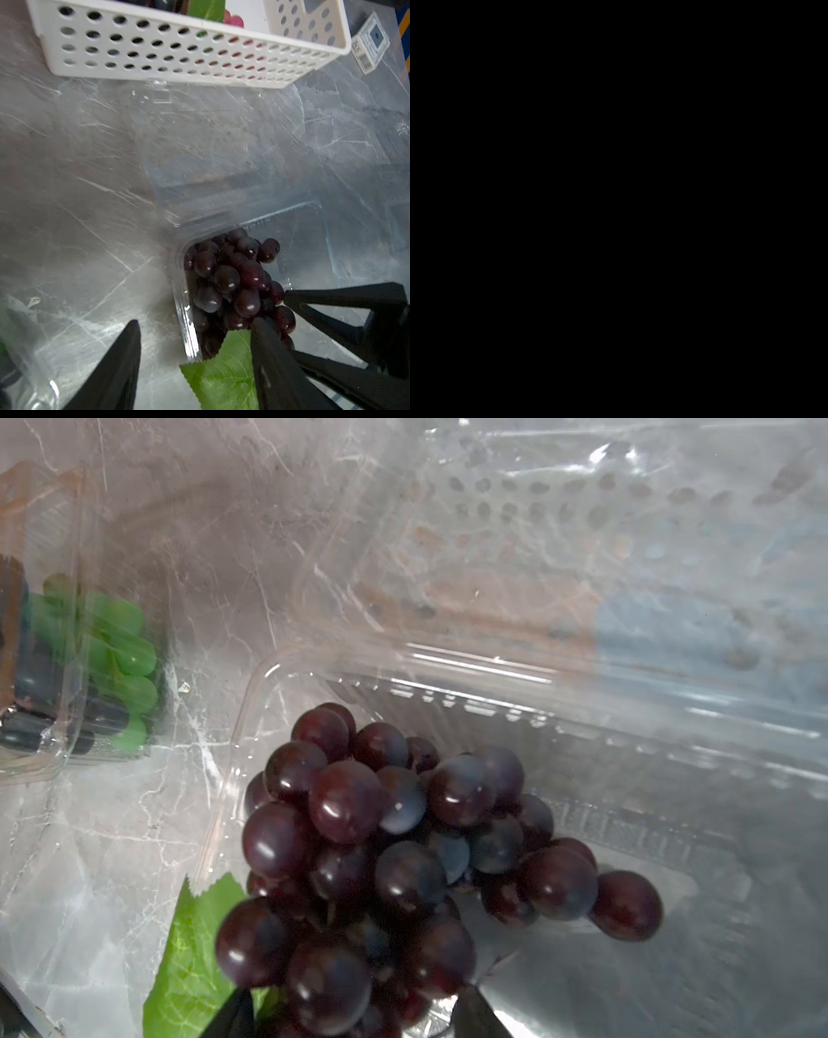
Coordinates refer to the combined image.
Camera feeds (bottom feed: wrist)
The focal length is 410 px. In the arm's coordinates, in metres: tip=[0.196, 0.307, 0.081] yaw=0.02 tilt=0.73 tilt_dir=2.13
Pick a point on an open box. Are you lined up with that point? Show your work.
Open box: at (731, 955)
Going straight down, the gripper lands at: (356, 1008)
Error right in the picture ~ 0.091 m
Error up in the picture ~ 0.005 m
Picture right, in the arm's axes = (cos(yaw), sin(yaw)) = (cos(0.02), sin(0.02)) = (1.000, 0.020)
Picture up, in the arm's axes = (-sin(yaw), cos(yaw)) = (-0.020, 1.000)
Move = error right * picture right + error up * picture up = 0.091 * (1.000, 0.020) + 0.005 * (-0.020, 1.000) = (0.091, 0.007) m
Target = tip + move = (0.196, 0.307) + (0.091, 0.007) = (0.287, 0.314) m
Distance to move = sqrt(0.091**2 + 0.007**2) = 0.091 m
Lined up (within 0.02 m)? 0.091 >= 0.02, so no
